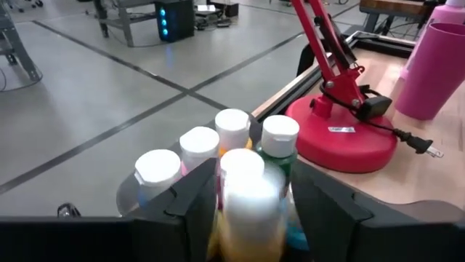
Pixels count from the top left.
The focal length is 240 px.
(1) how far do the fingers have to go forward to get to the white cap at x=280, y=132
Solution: 64 millimeters
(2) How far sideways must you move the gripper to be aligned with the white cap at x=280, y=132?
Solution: 23 millimeters to the right
